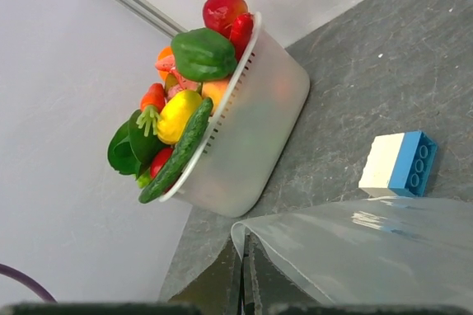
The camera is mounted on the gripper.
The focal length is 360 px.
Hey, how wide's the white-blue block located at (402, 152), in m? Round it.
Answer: 0.07 m.
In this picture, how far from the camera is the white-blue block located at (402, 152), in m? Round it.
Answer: 0.36 m.
